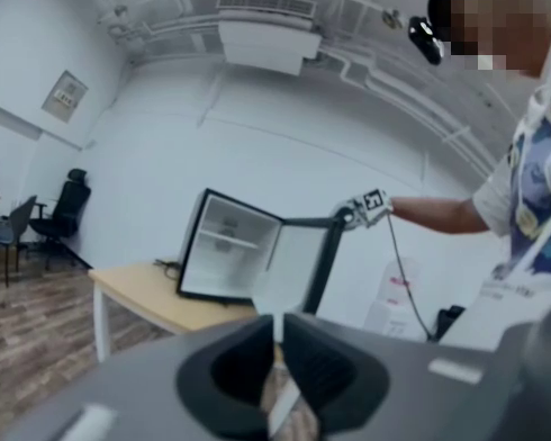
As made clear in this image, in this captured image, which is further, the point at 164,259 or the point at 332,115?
the point at 332,115

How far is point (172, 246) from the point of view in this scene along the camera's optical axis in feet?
4.906

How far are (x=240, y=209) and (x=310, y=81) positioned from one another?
201.1cm

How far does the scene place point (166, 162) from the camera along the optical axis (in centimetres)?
158.5

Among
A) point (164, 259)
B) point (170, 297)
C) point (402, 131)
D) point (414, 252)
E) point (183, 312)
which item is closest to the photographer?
point (183, 312)

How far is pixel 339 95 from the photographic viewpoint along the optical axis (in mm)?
1725

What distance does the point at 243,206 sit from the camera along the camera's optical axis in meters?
0.732

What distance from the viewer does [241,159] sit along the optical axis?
1597mm

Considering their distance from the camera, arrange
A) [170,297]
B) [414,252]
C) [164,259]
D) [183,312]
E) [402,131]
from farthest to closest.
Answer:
1. [402,131]
2. [414,252]
3. [164,259]
4. [170,297]
5. [183,312]

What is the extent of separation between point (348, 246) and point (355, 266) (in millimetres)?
206

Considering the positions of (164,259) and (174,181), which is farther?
(174,181)

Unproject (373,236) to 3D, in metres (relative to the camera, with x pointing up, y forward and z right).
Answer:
(-0.153, 1.534, 0.972)

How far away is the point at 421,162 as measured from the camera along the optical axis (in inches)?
65.29

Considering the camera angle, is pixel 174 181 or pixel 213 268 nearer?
pixel 213 268

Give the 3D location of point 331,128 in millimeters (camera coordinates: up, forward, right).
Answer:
(990, 1665, 593)

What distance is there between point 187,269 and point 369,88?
6.753ft

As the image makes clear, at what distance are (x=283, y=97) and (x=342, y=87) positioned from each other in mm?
780

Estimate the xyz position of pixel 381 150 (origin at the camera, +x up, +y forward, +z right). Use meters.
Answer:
(0.801, 1.656, 1.183)

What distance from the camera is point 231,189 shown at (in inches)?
61.52

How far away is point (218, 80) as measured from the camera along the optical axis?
1620mm

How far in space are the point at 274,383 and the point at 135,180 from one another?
241.0 centimetres

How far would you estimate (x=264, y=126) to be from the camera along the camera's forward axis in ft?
5.381

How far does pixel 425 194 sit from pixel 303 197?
1.507m
